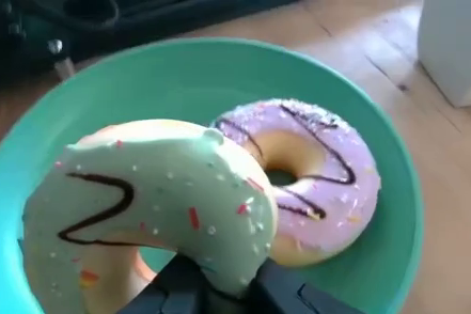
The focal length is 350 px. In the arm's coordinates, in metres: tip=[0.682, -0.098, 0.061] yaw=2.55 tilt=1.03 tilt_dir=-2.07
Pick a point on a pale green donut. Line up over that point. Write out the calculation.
Pale green donut: at (151, 209)
Spot straight below the gripper: (221, 252)
Gap right in the image ≈ -0.014 m
Gap up in the image ≈ -0.006 m, after correcting for the viewing angle (in raw pixels, the point is above the landing spot)
Image right, in the arm's axes = (cos(yaw), sin(yaw)) = (cos(2.55), sin(2.55)) = (-0.830, 0.558)
Image up, in the arm's axes = (-sin(yaw), cos(yaw)) = (-0.558, -0.830)
Move = gap right · image right + gap up · image up = -0.014 · (-0.830, 0.558) + (-0.006) · (-0.558, -0.830) = (0.015, -0.003) m
Target = tip + move = (0.682, -0.098) + (0.015, -0.003) = (0.697, -0.101) m
Distance to move = √(0.015² + (-0.003)²) = 0.015 m
Lined up before moving (within 0.02 m)? 0.015 < 0.02, so yes
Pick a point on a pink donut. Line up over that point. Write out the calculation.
Pink donut: at (312, 203)
Spot straight below the gripper: (221, 252)
Gap right in the image ≈ 0.036 m
Gap up in the image ≈ 0.028 m
Image right, in the arm's axes = (cos(yaw), sin(yaw)) = (cos(2.55), sin(2.55)) = (-0.830, 0.558)
Image up, in the arm's axes = (-sin(yaw), cos(yaw)) = (-0.558, -0.830)
Move = gap right · image right + gap up · image up = 0.036 · (-0.830, 0.558) + 0.028 · (-0.558, -0.830) = (-0.046, -0.003) m
Target = tip + move = (0.682, -0.098) + (-0.046, -0.003) = (0.636, -0.101) m
Distance to move = √((-0.046)² + (-0.003)²) = 0.046 m
Lined up before moving (within 0.02 m)? 0.046 ≥ 0.02, so no
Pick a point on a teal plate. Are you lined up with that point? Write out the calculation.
Teal plate: at (354, 278)
Spot straight below the gripper: (221, 252)
Gap right in the image ≈ 0.048 m
Gap up in the image ≈ 0.004 m
Image right, in the arm's axes = (cos(yaw), sin(yaw)) = (cos(2.55), sin(2.55)) = (-0.830, 0.558)
Image up, in the arm's axes = (-sin(yaw), cos(yaw)) = (-0.558, -0.830)
Move = gap right · image right + gap up · image up = 0.048 · (-0.830, 0.558) + 0.004 · (-0.558, -0.830) = (-0.042, 0.023) m
Target = tip + move = (0.682, -0.098) + (-0.042, 0.023) = (0.640, -0.075) m
Distance to move = √((-0.042)² + 0.023²) = 0.048 m
Lined up (within 0.02 m)? 0.048 ≥ 0.02, so no
